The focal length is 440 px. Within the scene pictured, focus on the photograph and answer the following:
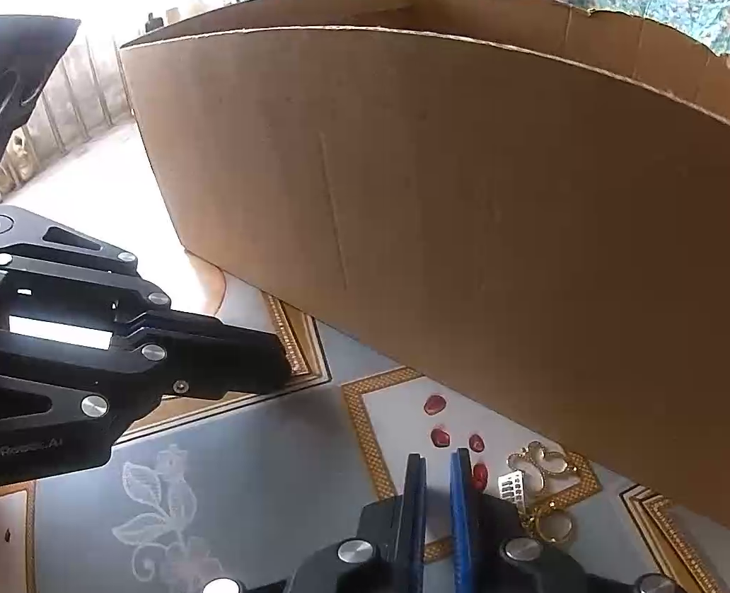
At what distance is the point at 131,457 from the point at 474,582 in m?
0.119

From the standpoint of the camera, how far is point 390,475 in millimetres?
116

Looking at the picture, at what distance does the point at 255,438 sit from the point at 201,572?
0.150ft

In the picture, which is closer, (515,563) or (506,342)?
(515,563)

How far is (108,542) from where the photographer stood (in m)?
0.105

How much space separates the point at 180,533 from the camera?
0.107 metres

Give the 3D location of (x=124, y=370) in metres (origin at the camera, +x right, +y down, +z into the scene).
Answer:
(-0.055, 0.014, 0.088)

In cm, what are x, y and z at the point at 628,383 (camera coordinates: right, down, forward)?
(6.2, 1.9, 8.9)

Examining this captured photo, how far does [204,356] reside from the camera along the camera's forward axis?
0.372 feet

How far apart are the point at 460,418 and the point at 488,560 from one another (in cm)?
6.4

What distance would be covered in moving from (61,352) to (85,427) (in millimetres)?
19

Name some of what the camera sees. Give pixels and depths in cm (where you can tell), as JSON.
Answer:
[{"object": "big cardboard box", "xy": [566, 248]}, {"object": "fruit-print tablecloth", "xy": [241, 517], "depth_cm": 10.9}]

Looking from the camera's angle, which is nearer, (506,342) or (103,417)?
(103,417)

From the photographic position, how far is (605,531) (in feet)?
0.314

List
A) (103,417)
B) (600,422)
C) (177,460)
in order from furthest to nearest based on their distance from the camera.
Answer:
(177,460) → (600,422) → (103,417)

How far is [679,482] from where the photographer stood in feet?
0.311

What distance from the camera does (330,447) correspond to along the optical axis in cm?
12.3

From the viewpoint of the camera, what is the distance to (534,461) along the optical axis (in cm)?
11.5
